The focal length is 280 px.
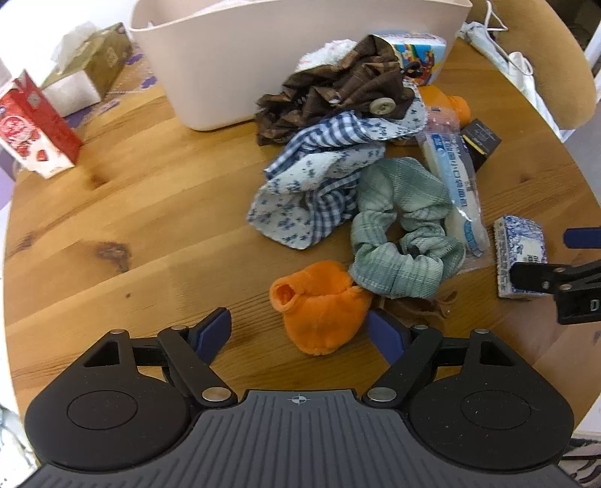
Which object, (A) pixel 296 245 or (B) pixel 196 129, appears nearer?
(A) pixel 296 245

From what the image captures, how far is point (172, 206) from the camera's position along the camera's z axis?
20.4cm

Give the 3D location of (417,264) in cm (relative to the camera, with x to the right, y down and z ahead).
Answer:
(6.3, 1.0, 14.1)

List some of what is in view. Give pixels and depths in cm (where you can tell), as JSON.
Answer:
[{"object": "beige bin", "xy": [263, 56], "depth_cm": 16.0}, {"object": "brown cloth", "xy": [338, 94], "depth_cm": 12.7}, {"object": "orange cloth", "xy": [323, 312], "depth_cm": 14.9}, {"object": "tissue box", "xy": [86, 71]}, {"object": "blue patterned cloth", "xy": [319, 188]}, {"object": "red milk carton", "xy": [34, 128]}]

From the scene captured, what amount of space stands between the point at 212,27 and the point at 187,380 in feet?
0.59

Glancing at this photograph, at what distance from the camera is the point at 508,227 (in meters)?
0.17

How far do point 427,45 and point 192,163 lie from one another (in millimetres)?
215

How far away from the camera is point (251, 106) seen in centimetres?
20.6

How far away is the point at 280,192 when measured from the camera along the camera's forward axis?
0.16m

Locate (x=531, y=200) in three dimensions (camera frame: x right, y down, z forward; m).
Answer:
(0.232, -0.046, 0.206)

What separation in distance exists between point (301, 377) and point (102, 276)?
17.1cm

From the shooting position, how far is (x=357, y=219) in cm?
16.9

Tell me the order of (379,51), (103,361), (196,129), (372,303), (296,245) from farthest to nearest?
1. (196,129)
2. (296,245)
3. (372,303)
4. (379,51)
5. (103,361)

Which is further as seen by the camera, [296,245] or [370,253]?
[296,245]

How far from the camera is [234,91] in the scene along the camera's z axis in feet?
0.60

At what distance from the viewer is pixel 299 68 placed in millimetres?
140

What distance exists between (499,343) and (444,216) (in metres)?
0.11

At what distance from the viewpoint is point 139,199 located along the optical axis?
207 mm
